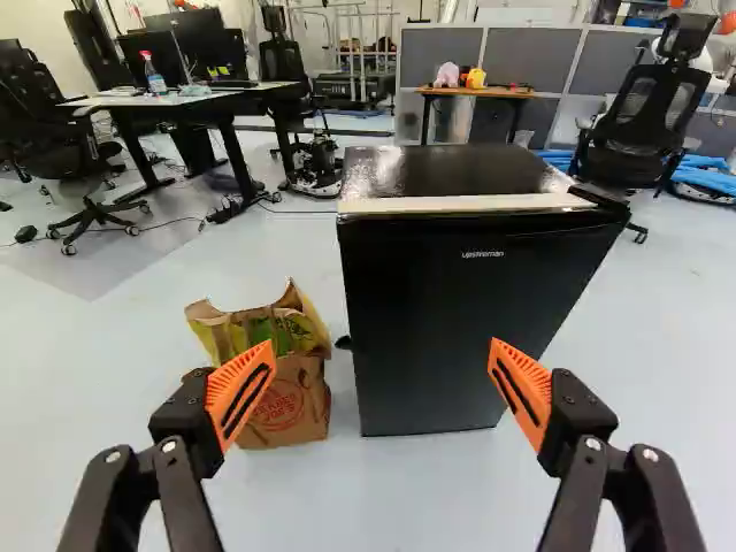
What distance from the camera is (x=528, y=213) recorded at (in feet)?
1.396

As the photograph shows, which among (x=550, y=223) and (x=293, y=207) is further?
(x=293, y=207)

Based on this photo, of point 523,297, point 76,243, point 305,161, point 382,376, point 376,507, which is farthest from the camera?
point 305,161

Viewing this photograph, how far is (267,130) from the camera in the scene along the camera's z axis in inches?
171.21

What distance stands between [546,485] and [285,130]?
2.729 meters

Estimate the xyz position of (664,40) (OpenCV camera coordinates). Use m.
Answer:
(1.376, -1.191, 1.241)

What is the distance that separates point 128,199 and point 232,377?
330.8 cm

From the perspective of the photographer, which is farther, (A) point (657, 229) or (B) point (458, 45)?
(B) point (458, 45)

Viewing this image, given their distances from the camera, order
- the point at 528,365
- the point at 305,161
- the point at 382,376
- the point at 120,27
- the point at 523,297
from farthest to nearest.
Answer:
the point at 120,27 → the point at 305,161 → the point at 382,376 → the point at 523,297 → the point at 528,365

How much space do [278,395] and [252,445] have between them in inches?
9.00

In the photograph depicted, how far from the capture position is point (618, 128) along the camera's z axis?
61.65 inches

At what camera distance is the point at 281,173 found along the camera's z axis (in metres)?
2.877

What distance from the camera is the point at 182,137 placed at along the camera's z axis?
2.777 metres

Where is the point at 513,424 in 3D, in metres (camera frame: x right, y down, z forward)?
(0.464, 0.480, 0.947)

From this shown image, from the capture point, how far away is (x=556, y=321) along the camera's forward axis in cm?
57.7

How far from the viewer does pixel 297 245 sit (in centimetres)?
182.4

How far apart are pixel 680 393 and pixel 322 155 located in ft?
8.688

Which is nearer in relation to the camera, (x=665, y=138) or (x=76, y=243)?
(x=665, y=138)

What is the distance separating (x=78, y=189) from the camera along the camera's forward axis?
177.8cm

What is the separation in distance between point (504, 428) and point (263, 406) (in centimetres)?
79.5

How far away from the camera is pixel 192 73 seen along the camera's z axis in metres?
1.826

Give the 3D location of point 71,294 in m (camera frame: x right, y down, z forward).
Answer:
(-1.704, 0.046, 1.473)

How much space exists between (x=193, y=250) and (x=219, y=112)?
2.796 feet
